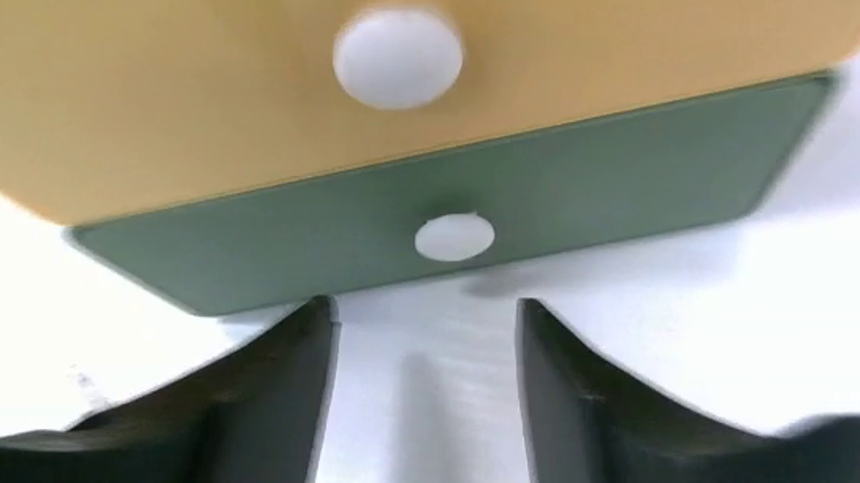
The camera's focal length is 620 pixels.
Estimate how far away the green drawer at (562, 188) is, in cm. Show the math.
Physical size ≈ 17.5 cm
Opposite edges: (130, 276), (796, 141)
Apparent size = √((796 − 130)² + (276 − 141)²) = 680 px
Distance from the camera = focal length × physical size ÷ apparent size = 620 × 17.5 ÷ 680 = 16.0 cm
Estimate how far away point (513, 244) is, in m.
0.187
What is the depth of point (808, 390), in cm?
17.5
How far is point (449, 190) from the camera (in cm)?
14.9
